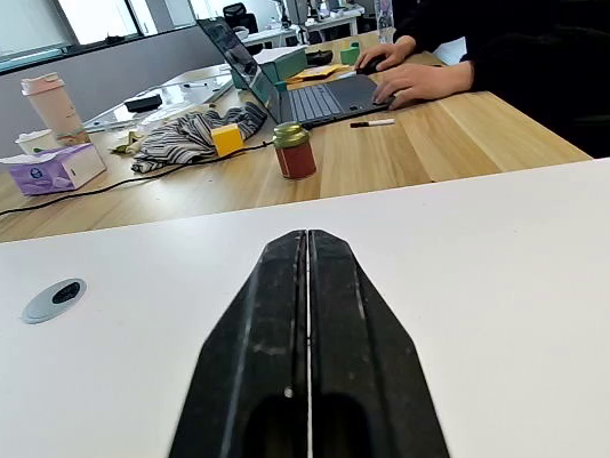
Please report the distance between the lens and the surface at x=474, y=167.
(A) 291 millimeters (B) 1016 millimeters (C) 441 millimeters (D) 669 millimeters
(C)
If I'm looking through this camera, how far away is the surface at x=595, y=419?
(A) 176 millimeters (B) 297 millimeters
(A)
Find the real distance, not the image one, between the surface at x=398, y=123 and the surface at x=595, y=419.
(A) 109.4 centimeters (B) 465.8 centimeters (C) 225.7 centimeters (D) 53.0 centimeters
(D)
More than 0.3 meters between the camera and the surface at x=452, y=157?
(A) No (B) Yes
(B)
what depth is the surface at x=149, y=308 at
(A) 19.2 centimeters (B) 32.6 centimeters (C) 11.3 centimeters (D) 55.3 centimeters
(B)
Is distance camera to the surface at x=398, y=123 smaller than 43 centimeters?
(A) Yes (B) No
(B)
